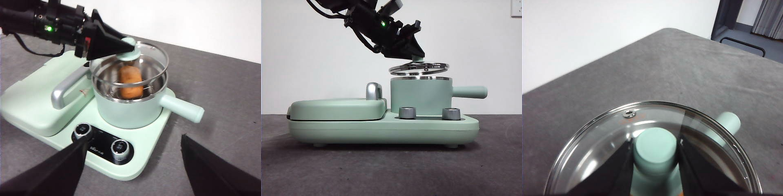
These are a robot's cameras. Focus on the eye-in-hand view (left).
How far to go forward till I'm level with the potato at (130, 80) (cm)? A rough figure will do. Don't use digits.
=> twenty-five centimetres
